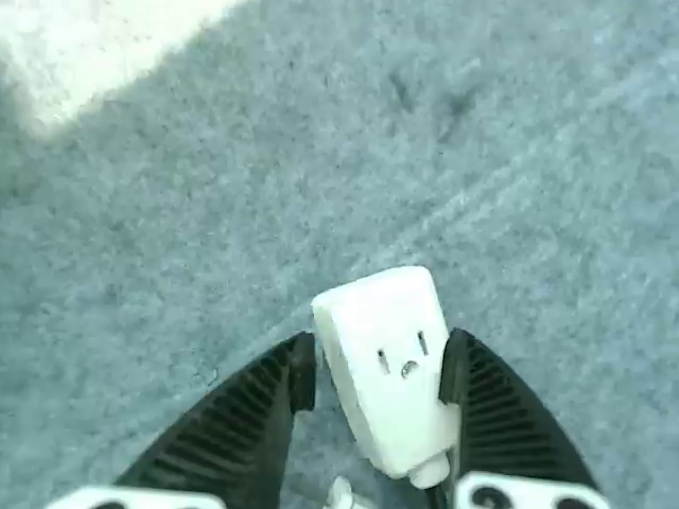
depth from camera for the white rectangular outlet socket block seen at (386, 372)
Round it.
13 centimeters.
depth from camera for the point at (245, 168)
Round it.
14 centimeters.
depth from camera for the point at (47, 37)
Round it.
14 centimeters.
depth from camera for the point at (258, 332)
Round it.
14 centimeters.
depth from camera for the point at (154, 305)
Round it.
14 centimeters.
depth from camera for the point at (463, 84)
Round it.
15 centimeters.
